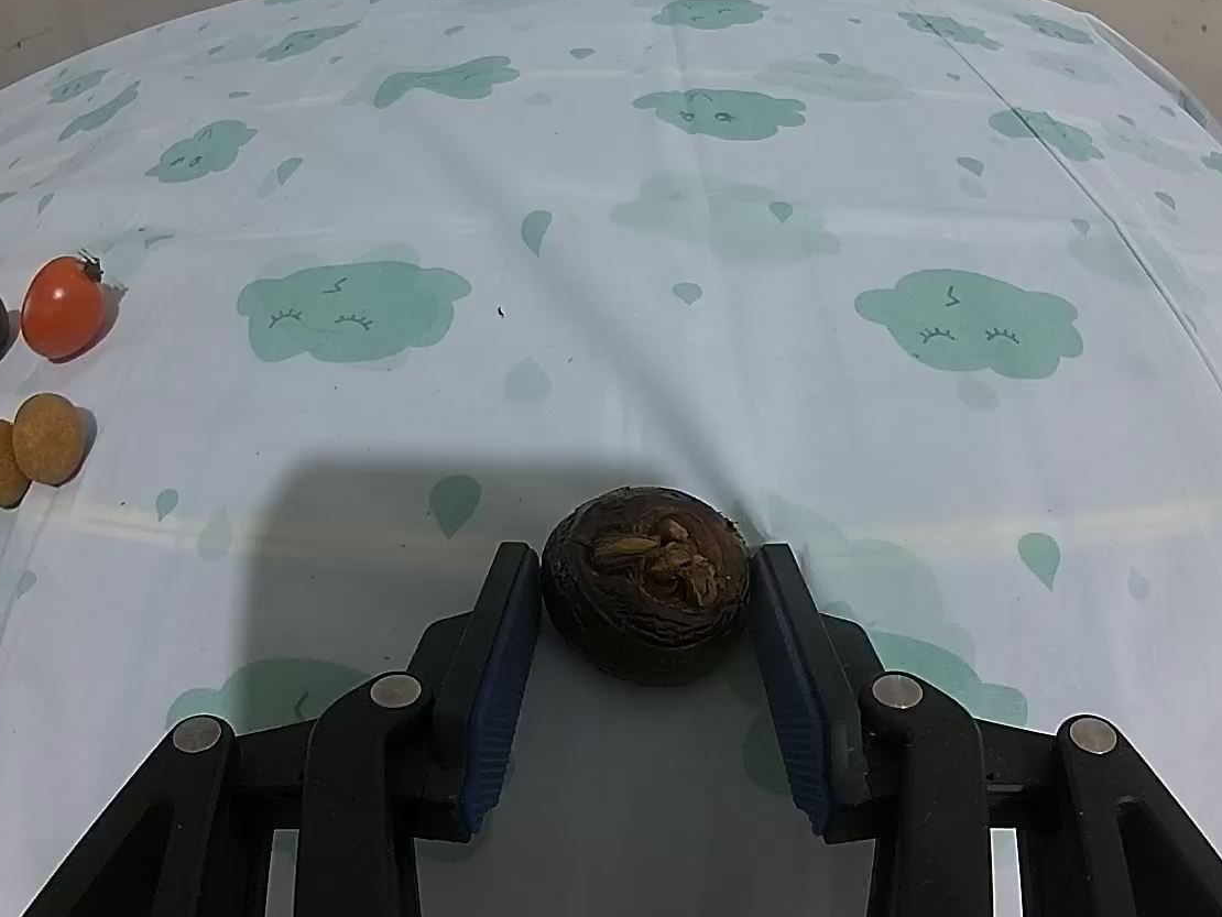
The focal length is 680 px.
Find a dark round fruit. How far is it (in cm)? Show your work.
Position in the image: (643, 572)
Endpoints: (543, 585), (748, 585)
Apparent span = 748 - 543 = 205 px
True span ≈ 3.5 cm
Depth = focal length · true span / apparent span = 680 · 3.5 / 205 = 11.6 cm
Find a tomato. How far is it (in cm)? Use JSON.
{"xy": [62, 309], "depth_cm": 15.6}
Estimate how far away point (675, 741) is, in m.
0.108
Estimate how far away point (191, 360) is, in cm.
16.7
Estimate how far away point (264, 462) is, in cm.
14.5
